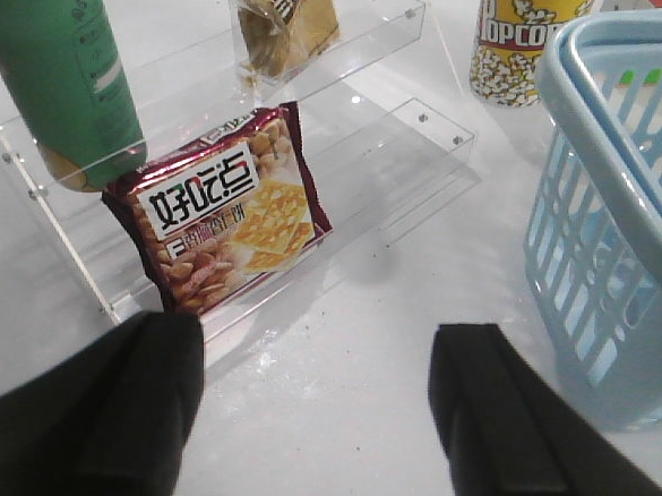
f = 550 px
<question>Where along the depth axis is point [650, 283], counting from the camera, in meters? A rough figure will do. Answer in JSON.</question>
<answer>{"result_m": 0.28}</answer>
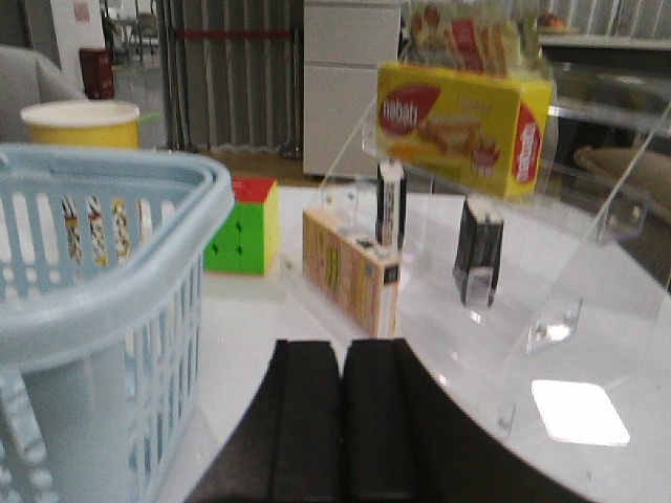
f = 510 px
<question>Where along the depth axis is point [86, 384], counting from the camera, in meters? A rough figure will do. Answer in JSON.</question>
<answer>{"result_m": 0.23}</answer>
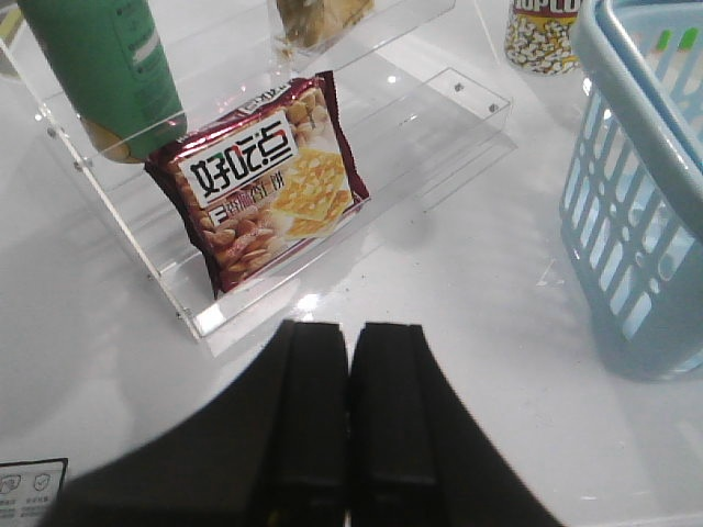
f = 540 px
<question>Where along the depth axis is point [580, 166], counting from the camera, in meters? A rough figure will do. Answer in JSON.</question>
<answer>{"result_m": 0.39}</answer>
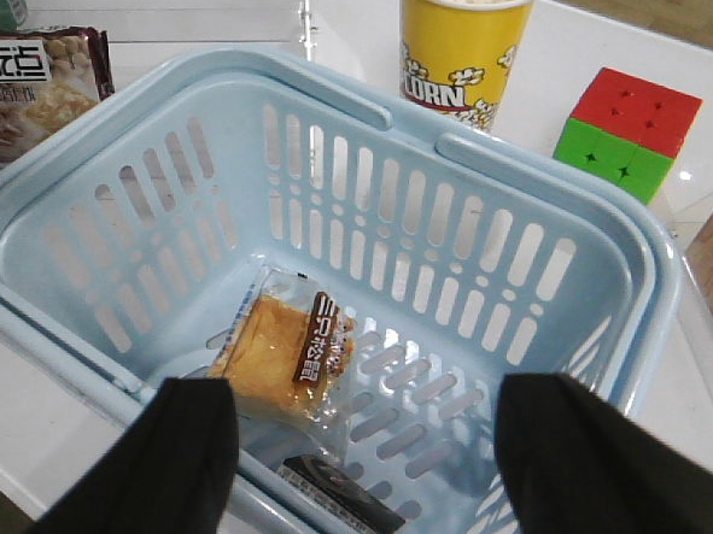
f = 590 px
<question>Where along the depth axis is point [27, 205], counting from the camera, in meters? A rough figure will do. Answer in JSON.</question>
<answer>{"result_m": 0.31}</answer>
